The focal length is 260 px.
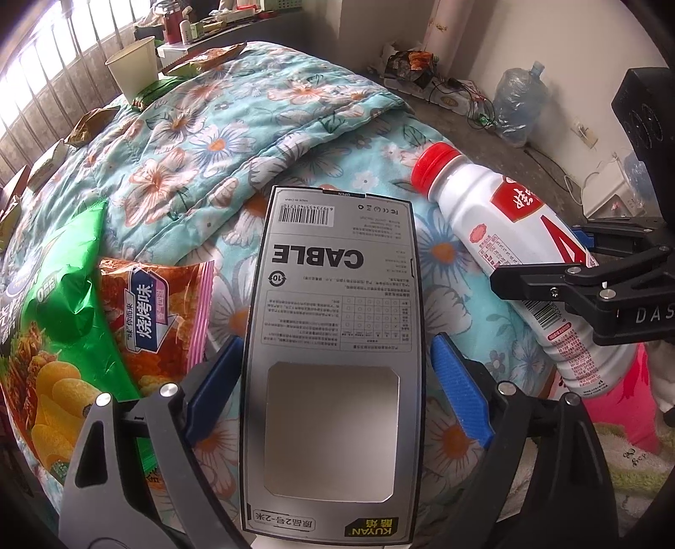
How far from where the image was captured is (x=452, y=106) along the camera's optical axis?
1035 millimetres

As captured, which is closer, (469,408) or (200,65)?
(469,408)

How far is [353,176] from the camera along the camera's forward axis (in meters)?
0.176

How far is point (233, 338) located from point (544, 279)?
0.478 feet

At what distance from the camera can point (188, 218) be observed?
15.0cm

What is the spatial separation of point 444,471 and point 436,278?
0.383 feet

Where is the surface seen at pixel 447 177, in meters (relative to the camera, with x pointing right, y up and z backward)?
(0.066, 0.056, -0.143)

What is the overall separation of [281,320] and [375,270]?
0.162ft

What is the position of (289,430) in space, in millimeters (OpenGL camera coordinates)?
(-21, -67, -92)

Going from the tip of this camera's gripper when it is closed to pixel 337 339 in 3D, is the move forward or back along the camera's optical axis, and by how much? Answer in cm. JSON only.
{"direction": "back", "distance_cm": 2.1}

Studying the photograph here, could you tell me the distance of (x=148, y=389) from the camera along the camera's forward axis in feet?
0.303

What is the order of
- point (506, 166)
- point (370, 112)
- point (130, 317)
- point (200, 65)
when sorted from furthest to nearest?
point (506, 166) → point (200, 65) → point (370, 112) → point (130, 317)

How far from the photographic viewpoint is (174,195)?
154 millimetres

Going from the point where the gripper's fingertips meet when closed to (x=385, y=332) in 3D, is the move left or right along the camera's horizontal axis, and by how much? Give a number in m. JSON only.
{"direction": "right", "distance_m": 0.020}

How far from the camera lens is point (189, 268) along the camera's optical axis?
126mm

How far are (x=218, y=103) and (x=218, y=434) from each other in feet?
0.887

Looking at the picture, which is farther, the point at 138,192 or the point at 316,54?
the point at 316,54

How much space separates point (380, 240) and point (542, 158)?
1.567 m

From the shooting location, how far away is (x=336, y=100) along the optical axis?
0.193 m

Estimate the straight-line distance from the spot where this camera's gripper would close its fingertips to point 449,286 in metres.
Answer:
0.071

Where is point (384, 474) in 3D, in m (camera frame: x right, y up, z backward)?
(0.019, -0.088, -0.085)

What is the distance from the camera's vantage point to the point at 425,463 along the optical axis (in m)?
0.107

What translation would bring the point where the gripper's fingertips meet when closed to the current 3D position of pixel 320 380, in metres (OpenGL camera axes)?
(-0.008, -0.012, 0.028)

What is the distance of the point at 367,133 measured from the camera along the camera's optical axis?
197 mm

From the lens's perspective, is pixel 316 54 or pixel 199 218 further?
pixel 316 54

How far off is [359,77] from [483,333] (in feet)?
0.931

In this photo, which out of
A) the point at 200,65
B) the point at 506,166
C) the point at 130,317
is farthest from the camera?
the point at 506,166
